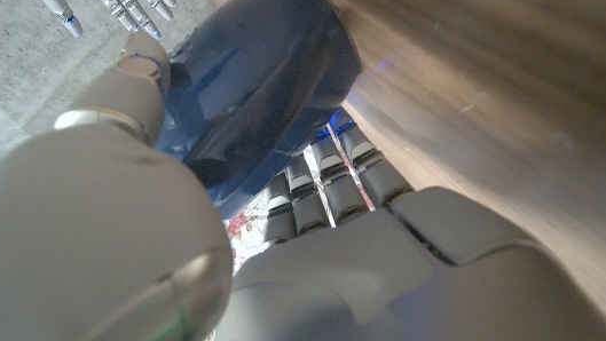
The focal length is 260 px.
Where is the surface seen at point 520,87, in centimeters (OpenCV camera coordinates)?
(5.3, -1.9, 6.2)

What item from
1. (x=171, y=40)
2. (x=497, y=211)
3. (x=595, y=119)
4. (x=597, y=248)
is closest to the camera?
(x=595, y=119)

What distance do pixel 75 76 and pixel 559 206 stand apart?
1.136m

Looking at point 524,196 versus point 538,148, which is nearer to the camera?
point 538,148

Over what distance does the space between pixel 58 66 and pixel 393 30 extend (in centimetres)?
107.1

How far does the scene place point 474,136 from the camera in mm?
93

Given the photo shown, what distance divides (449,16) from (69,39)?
105.3 centimetres

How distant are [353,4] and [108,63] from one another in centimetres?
102.8

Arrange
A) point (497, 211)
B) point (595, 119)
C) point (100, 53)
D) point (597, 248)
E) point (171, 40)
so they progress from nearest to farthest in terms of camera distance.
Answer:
1. point (595, 119)
2. point (597, 248)
3. point (497, 211)
4. point (100, 53)
5. point (171, 40)

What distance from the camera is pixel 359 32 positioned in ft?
0.368

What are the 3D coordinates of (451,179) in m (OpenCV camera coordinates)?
(0.081, 0.004, 0.138)

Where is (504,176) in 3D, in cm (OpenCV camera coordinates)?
(7.5, 0.2, 9.4)

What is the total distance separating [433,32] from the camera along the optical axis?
0.242 ft

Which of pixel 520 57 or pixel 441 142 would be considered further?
pixel 441 142

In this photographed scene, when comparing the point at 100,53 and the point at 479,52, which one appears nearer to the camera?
the point at 479,52

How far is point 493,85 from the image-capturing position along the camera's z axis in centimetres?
6.8

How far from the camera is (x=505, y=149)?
8.2 centimetres

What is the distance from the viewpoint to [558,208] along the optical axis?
81 millimetres

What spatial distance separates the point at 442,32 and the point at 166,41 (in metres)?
1.044

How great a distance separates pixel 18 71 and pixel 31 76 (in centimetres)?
2.6

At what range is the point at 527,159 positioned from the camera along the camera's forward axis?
3.03 inches

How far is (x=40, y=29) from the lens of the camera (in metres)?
0.715

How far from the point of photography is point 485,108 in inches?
3.05
